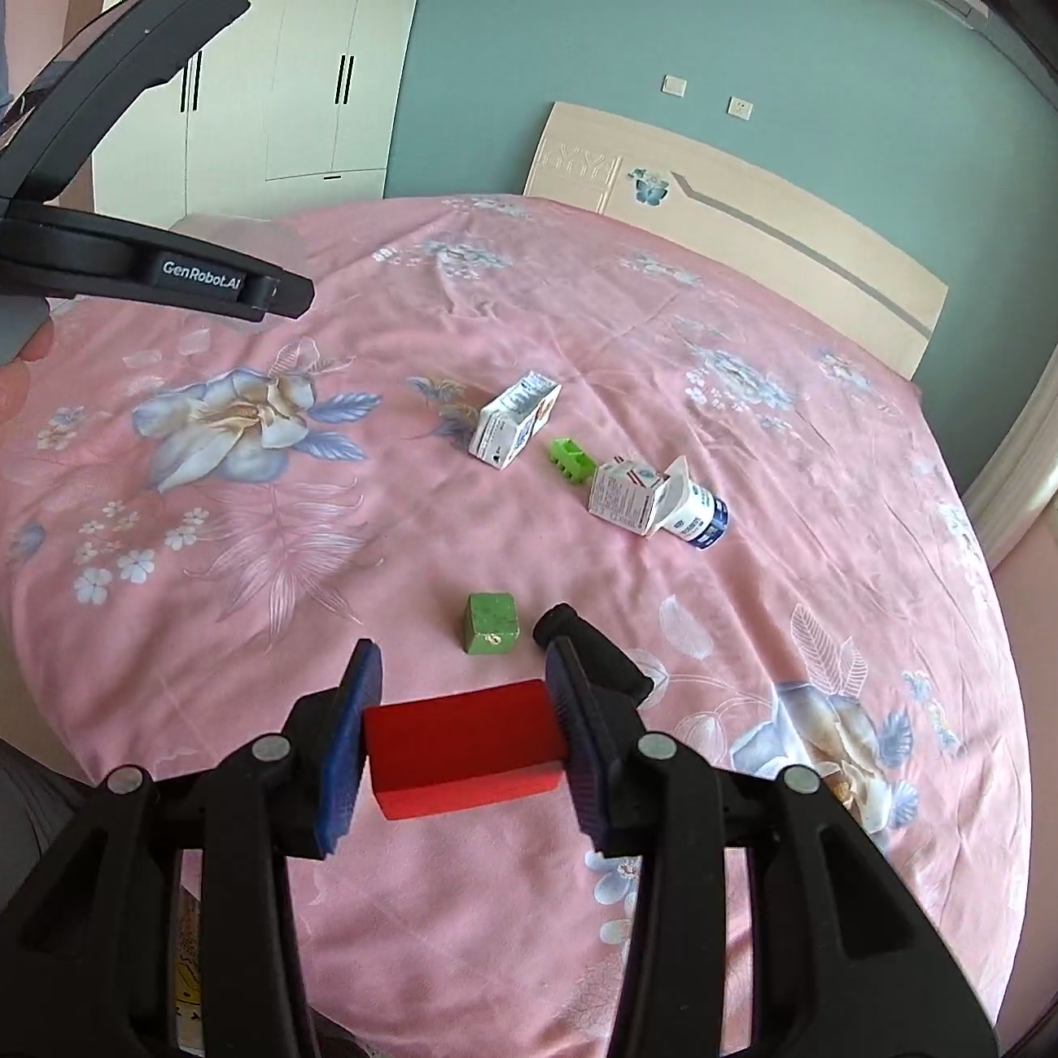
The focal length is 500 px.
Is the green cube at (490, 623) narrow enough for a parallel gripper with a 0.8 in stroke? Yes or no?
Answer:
No.
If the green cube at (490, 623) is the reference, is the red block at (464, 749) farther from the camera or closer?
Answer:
Closer.
